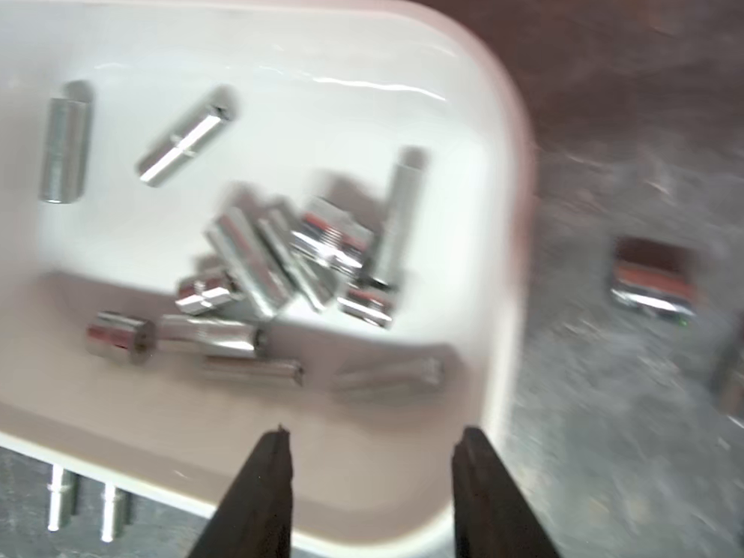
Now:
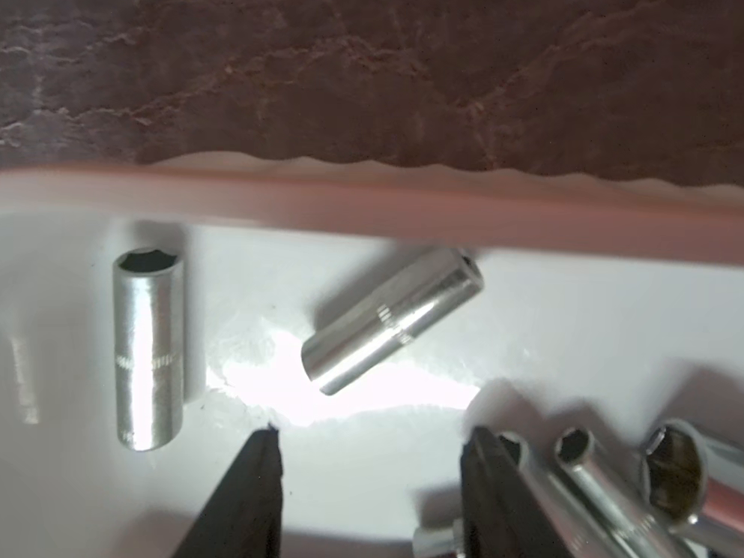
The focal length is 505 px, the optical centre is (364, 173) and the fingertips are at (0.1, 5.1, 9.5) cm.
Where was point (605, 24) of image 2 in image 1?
out of view
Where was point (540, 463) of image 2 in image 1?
[249, 223]
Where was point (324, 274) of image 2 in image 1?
[154, 129]
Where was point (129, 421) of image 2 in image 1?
[46, 183]
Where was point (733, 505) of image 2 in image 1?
[349, 245]
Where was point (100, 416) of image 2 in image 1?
[35, 187]
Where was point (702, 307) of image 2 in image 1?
[336, 136]
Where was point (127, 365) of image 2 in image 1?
[49, 149]
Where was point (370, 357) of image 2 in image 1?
[171, 164]
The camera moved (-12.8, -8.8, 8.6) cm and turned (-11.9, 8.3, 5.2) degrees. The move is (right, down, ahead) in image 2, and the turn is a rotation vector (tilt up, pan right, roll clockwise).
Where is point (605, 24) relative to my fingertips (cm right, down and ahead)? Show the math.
In image 1: out of view, so can't triangulate
Depth by eye ≈ 11.4 cm
Right of the camera ≈ 5.4 cm
Down from the camera ≈ -3.1 cm
From the fingertips = (right, down, depth) - fingertips = (5.4, -3.1, 11.4) - (0.1, 5.1, 9.5) = (5.3, -8.2, 1.9) cm
Between the fingers? no
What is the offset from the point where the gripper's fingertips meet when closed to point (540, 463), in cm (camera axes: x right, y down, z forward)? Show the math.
In image 1: (249, 223)
Lens distortion: small
Corrected for the turn = (249, 223) rotated by (11.9, -8.3, -5.2) degrees = (169, 132)
Shift in x = 169 - 540 = -371 px
Pixels from centre = 169 - 364 = -195 px
Depth = (focal length * move right - pixels from centre * move ahead) / shift = (505 * (-12.8) - (-195) * 8.6) / (-371) = (-6464 - (-1677)) / (-371) = -4787 / (-371) = 12.9 cm
Right of the camera ≈ 4.5 cm
Down from the camera ≈ 6.9 cm
From the fingertips = (right, down, depth) - fingertips = (4.5, 6.9, 12.9) - (0.1, 5.1, 9.5) = (4.4, 1.8, 3.4) cm
Between the fingers? no
